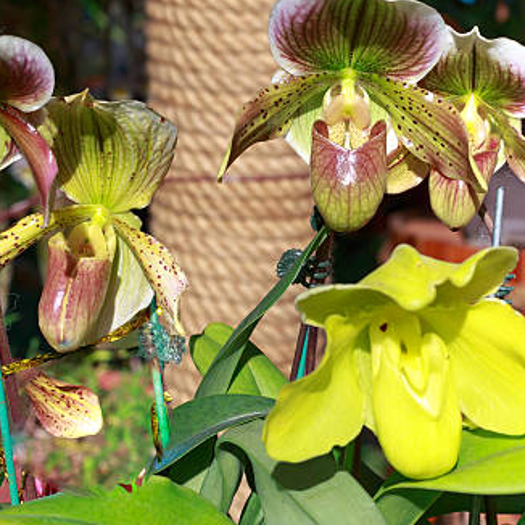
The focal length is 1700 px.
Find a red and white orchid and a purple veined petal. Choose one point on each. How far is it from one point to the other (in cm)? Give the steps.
Red and white orchid: pixel (355, 95), depth ≈ 82.8 cm
Purple veined petal: pixel (356, 33), depth ≈ 80.1 cm
Gap in the image plane ≈ 2.8 cm
Depth gap = 82.8 - 80.1 = 2.7 cm
Total distance = √(gap in the image plane² + depth gap²) = √(2.8² + 2.7²) = 3.9 cm
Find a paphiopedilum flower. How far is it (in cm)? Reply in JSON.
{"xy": [416, 364], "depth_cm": 79.2}
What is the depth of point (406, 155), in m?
0.865
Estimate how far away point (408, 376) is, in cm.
78.9
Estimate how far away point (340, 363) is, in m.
0.791
